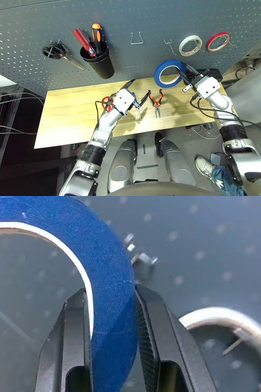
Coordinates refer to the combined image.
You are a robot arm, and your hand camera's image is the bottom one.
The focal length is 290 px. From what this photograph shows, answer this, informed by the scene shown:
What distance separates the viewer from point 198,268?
24.9 cm

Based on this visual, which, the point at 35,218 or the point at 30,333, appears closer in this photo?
the point at 35,218

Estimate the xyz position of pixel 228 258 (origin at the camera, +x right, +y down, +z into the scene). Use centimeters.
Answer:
(7.8, -2.9, 24.4)

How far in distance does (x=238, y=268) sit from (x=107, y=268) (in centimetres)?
16.0

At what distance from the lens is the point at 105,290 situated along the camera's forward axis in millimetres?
115

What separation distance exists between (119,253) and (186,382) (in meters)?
0.056

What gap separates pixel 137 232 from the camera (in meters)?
0.256

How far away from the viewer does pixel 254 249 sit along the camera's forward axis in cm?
24.0

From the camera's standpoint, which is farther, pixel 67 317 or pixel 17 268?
pixel 17 268

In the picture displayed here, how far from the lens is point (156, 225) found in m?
0.252

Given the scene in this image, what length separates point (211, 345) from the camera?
0.255 m

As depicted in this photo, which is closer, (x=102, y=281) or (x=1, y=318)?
(x=102, y=281)

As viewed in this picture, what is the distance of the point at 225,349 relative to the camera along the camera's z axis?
25.4 centimetres

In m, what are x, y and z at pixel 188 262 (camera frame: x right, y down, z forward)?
(0.048, -0.027, 0.251)

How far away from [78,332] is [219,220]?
0.614 ft

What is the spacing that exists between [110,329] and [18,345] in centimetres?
24.4

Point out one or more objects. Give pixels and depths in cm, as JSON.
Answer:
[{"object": "bare metal hook", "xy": [139, 254], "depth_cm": 25.9}]

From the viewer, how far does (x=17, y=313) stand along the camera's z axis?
314mm
